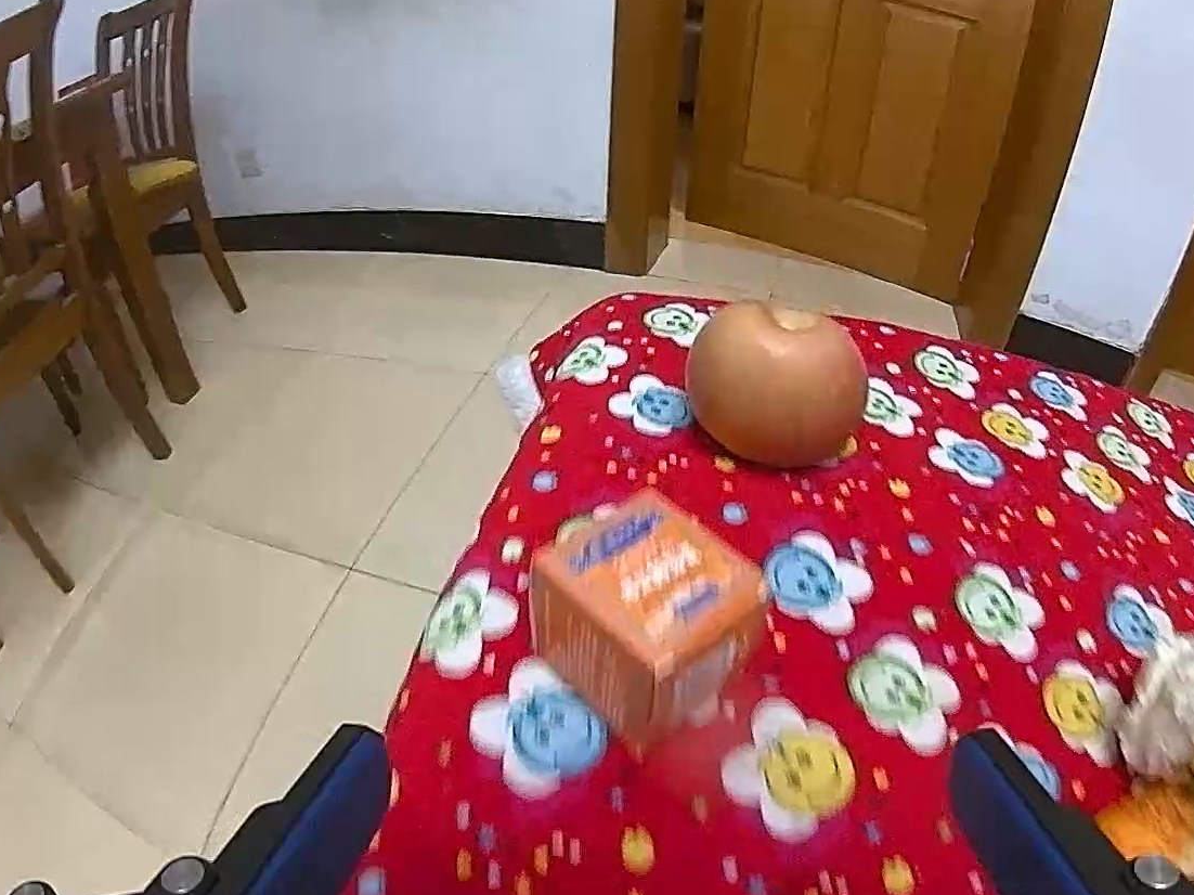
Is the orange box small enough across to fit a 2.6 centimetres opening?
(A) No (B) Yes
A
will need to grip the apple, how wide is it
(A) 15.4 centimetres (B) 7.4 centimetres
B
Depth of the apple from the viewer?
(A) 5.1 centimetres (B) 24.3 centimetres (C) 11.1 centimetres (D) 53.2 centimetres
B
